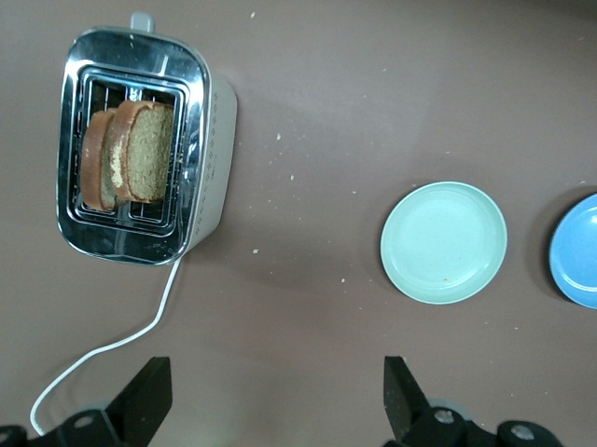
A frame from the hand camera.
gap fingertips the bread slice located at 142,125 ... 0.29 meters
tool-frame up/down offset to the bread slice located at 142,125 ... up: 0.15 meters
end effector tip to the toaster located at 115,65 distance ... 0.35 meters
